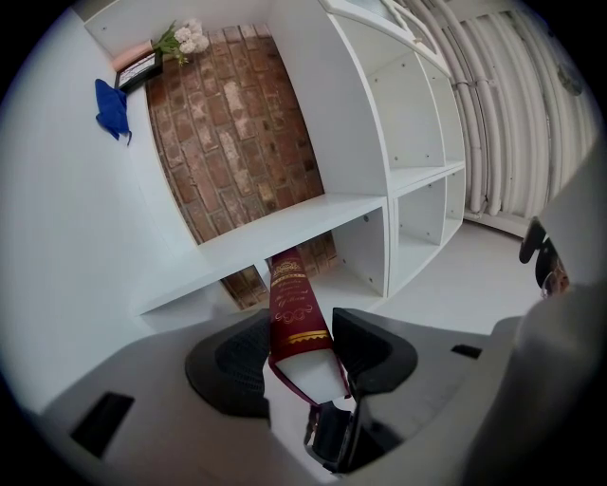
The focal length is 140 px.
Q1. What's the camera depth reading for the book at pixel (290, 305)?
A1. 100 mm

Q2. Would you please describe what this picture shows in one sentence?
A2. A gripper holds a dark red book with gold decoration in front of white shelving with a brick-patterned back, with some pale flowers, a dark-framed item and a blue object near the top left.

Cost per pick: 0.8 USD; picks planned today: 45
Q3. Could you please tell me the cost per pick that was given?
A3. The cost per pick is 0.8 USD.

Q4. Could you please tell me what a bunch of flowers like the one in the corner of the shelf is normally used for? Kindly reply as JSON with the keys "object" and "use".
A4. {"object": "flowers", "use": "decoration"}

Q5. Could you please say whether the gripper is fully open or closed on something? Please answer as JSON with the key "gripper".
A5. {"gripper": "closed on something"}

